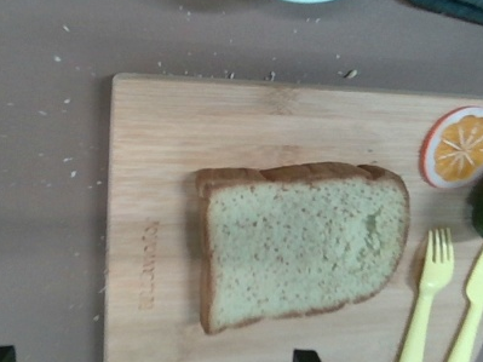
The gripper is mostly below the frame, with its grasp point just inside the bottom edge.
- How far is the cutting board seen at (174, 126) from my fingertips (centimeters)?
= 14.4
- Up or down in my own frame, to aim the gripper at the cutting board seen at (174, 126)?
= up
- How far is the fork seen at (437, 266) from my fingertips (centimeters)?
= 26.4
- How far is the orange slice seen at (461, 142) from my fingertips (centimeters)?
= 25.8
